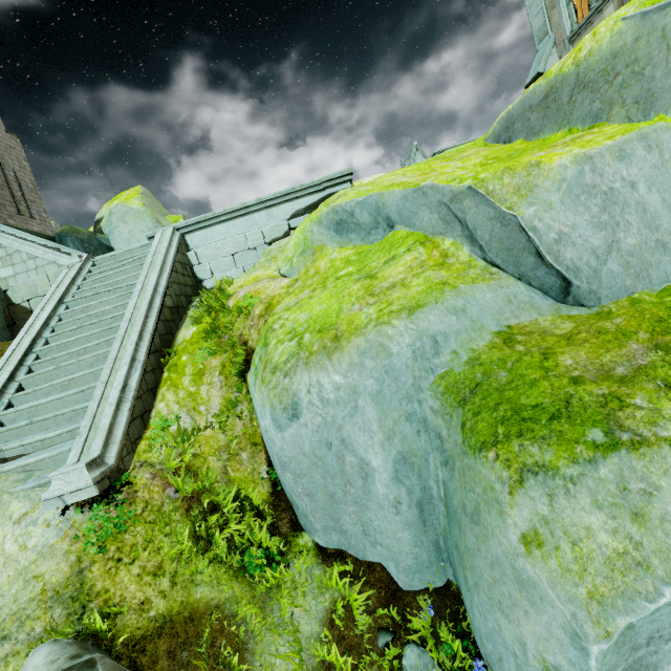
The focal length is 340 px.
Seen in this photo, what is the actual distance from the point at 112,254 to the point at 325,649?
10.3 metres

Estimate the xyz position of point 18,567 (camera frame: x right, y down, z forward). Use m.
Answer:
(-3.60, 2.64, 3.81)

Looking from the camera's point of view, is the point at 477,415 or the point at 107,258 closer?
the point at 477,415

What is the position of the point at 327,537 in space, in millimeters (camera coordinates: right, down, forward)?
(-100, 2573, 4277)

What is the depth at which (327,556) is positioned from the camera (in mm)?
4270

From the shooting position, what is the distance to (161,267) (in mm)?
8008

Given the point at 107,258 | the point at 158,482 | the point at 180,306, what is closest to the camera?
the point at 158,482

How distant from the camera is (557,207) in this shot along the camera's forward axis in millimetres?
3666

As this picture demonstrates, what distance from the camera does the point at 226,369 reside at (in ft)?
20.0

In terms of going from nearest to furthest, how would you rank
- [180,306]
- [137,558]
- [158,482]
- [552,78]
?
[137,558] → [158,482] → [552,78] → [180,306]

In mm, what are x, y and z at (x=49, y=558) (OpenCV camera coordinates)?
(-3290, 2565, 3863)

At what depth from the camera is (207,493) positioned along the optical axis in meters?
4.50

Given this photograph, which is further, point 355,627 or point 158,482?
point 158,482

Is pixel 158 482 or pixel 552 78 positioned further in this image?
pixel 552 78

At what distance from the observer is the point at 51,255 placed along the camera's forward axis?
30.4ft

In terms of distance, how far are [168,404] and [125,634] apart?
322 cm

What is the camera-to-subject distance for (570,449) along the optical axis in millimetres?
2553

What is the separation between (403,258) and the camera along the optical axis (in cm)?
492

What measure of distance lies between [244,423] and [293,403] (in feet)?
6.32

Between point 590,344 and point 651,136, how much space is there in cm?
252

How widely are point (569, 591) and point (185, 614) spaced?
375cm

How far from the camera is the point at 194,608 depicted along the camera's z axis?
3.72 meters

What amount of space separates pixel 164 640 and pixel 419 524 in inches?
114
